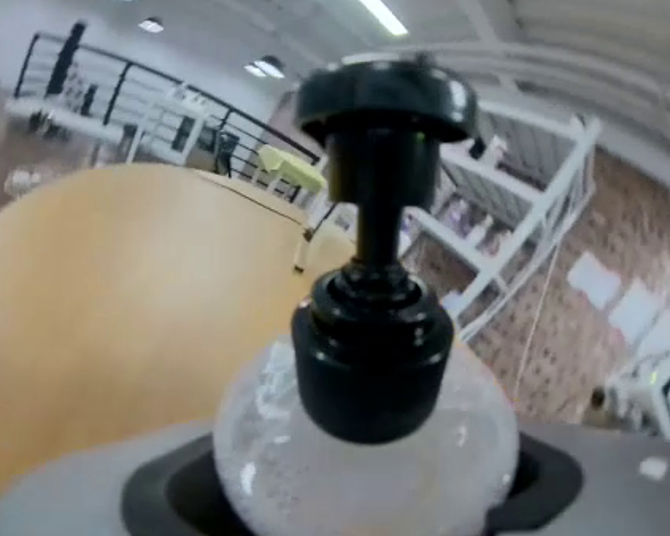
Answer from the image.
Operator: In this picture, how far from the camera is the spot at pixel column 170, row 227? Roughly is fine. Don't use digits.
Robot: two hundred seventy-two millimetres
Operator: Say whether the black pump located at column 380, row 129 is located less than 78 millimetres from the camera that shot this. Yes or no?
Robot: yes
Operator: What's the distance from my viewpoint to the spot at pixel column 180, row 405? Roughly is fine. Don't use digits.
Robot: one hundred twenty-two millimetres
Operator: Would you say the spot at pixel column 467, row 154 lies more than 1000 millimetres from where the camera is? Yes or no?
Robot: yes
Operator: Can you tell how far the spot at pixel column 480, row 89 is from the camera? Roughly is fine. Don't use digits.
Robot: one thousand eight hundred eleven millimetres
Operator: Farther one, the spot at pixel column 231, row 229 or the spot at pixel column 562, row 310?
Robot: the spot at pixel column 562, row 310
